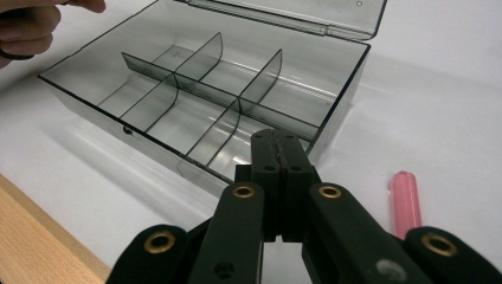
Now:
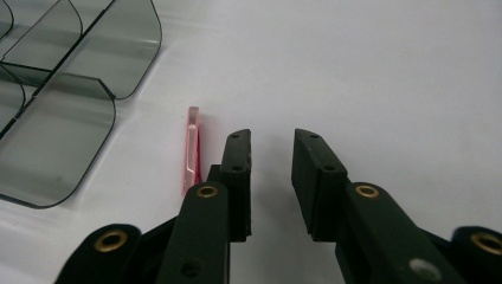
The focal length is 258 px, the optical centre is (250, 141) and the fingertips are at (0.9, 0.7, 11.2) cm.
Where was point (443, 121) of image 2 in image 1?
out of view
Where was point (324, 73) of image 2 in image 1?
out of view
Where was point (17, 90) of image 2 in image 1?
[234, 117]
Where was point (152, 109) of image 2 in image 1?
[347, 160]
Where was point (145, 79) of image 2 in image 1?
[337, 131]
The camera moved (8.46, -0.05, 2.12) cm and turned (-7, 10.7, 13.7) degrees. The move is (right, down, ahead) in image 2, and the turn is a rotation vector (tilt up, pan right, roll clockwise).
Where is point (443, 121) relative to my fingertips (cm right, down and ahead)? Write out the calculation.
Same point in image 1: out of view, so can't triangulate
Depth by eye ≈ 13.0 cm
Right of the camera = (x - centre x) * depth / focal length = (443 - 250) * 13.0 / 258 = 9.7 cm
Down from the camera = (y - centre y) * depth / focal length = (121 - 141) * 13.0 / 258 = -1.0 cm
Offset = (right, down, depth) - fingertips = (9.7, -1.0, 13.0) - (0.9, 0.7, 11.2) = (8.8, -1.7, 1.8) cm
Between the fingers? no
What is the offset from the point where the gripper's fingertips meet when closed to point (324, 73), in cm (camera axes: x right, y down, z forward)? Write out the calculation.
Same point in image 1: out of view, so can't triangulate
Depth by eye ≈ 15.0 cm
Right of the camera = (x - centre x) * depth / focal length = (324 - 250) * 15.0 / 258 = 4.3 cm
Down from the camera = (y - centre y) * depth / focal length = (73 - 141) * 15.0 / 258 = -4.0 cm
Offset = (right, down, depth) - fingertips = (4.3, -4.0, 15.0) - (0.9, 0.7, 11.2) = (3.4, -4.7, 3.8) cm
Between the fingers? no
